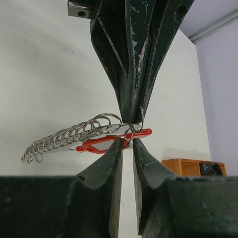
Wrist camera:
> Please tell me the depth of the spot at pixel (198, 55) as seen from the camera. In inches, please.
30.6 in
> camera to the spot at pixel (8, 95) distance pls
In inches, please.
10.3 in
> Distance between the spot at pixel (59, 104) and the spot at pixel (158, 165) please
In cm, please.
24.7 cm
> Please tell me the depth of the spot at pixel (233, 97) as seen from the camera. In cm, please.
62.7 cm
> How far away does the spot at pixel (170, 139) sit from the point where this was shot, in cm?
49.0 cm
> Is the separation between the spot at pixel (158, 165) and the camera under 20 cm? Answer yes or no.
Yes
